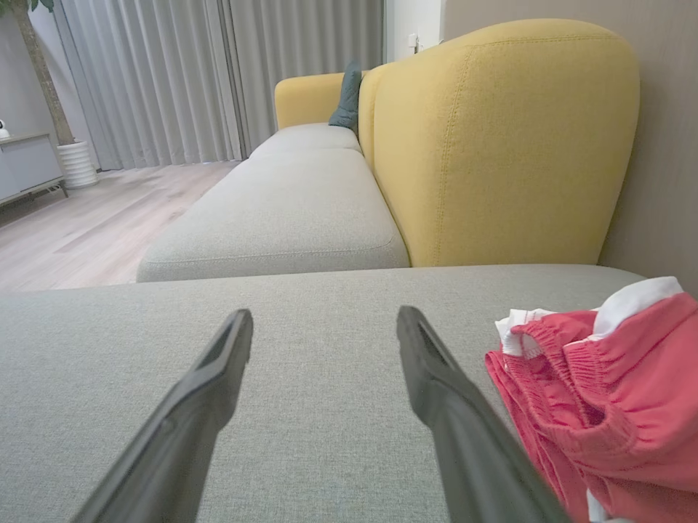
Input: Out of the spot at (38, 46) and the spot at (197, 297), which one is the farther away?
Output: spot at (38, 46)
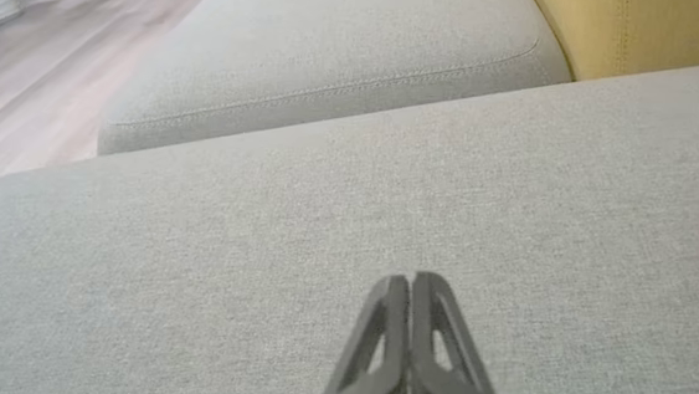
Input: Out of the spot at (410, 15) and the spot at (590, 47), which one is the farther away?
Output: spot at (410, 15)
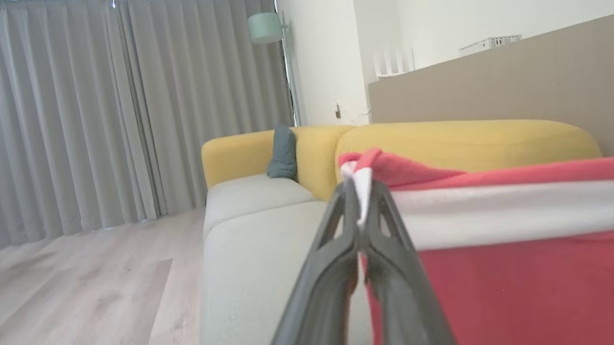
Input: Out of the spot at (156, 39) and the spot at (152, 309), which one is the farther away?
Output: spot at (156, 39)
